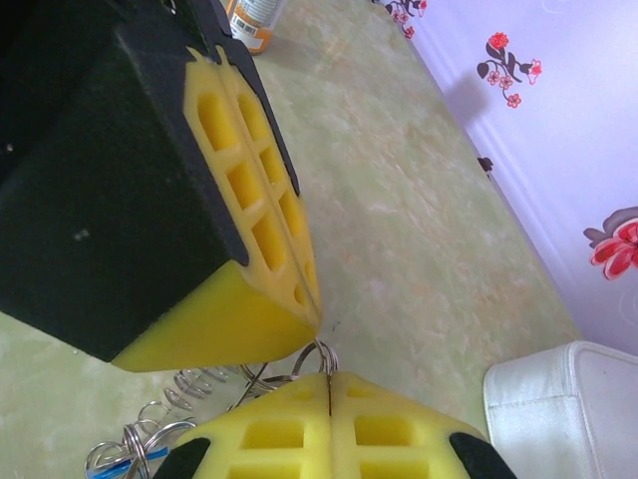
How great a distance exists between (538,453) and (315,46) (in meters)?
0.515

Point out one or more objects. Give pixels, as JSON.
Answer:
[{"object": "keyring", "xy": [194, 383]}, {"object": "blue key", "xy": [115, 467]}]

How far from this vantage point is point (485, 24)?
59.1 centimetres

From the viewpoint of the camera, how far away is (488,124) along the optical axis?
1.996 ft

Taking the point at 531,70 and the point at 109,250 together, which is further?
the point at 531,70

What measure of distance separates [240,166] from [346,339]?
11.07 inches

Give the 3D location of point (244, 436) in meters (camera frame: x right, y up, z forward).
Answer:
(-0.013, -0.034, 0.067)

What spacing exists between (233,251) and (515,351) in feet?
1.511

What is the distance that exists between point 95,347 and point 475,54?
686 mm

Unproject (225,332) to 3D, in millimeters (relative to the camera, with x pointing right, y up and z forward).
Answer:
(-17, -17, 70)

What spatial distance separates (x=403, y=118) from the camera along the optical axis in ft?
1.794

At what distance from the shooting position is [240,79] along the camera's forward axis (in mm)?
84

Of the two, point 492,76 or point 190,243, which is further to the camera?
point 492,76

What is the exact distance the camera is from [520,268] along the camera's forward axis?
1.706 ft

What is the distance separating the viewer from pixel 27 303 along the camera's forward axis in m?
0.068

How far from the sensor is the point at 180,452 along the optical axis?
6.0 cm

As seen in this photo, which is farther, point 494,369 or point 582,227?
point 582,227

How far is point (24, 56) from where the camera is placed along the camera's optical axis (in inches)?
2.12
